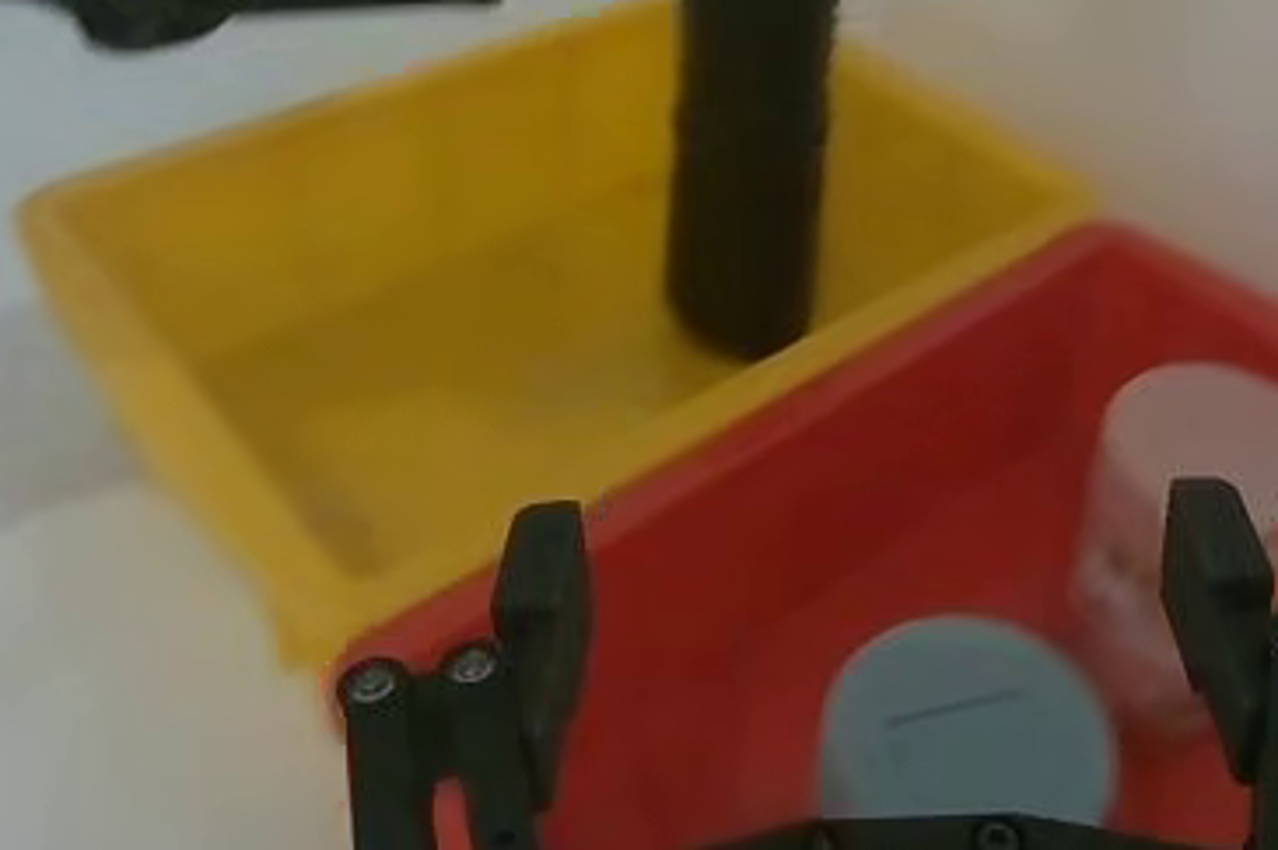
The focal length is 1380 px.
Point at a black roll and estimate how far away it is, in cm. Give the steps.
Position in the image: (758, 71)
Opposite edges: (675, 71), (826, 76)
Apparent size = √((826 − 675)² + (76 − 71)²) = 151 px
Physical size ≈ 3.9 cm
Distance from the camera = focal length × physical size ÷ apparent size = 1380 × 3.9 ÷ 151 = 35.6 cm
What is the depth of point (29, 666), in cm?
31.8
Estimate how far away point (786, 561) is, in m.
0.33
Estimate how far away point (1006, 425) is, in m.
0.38
